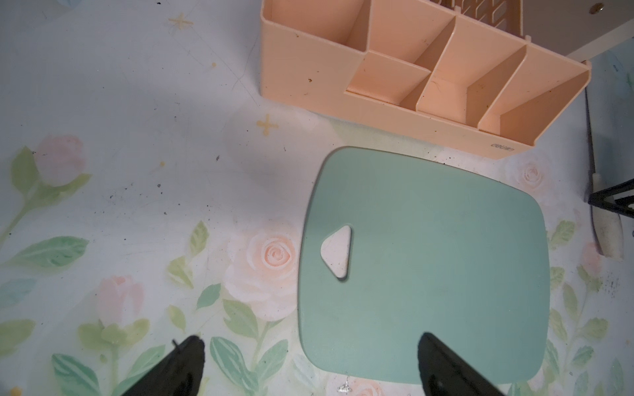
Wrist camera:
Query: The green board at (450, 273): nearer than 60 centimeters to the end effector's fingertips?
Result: Yes
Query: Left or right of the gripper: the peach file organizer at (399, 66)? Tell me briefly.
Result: Right, that's it.
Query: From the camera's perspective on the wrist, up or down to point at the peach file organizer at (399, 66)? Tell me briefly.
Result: Up, in the image.
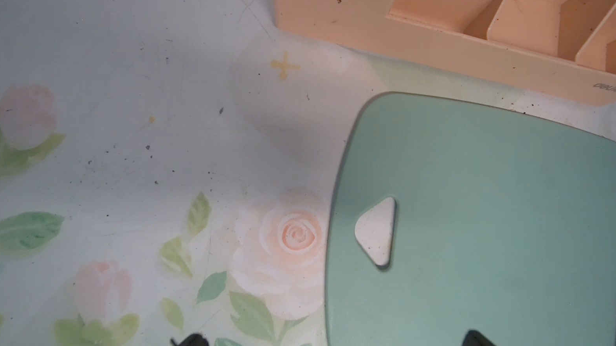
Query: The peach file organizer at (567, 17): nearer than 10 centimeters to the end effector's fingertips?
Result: No
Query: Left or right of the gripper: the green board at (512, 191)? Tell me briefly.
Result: Right, that's it.
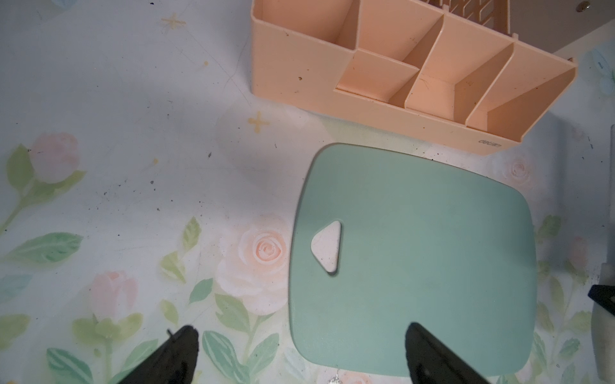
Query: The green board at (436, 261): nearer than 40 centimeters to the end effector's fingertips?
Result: Yes
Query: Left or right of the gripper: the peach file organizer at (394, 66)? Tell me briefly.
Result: Right, that's it.
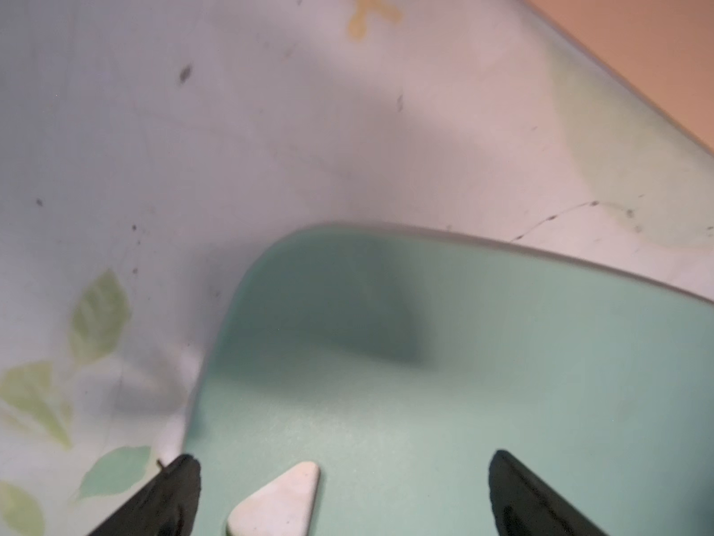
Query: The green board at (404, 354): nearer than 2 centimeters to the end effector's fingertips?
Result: No
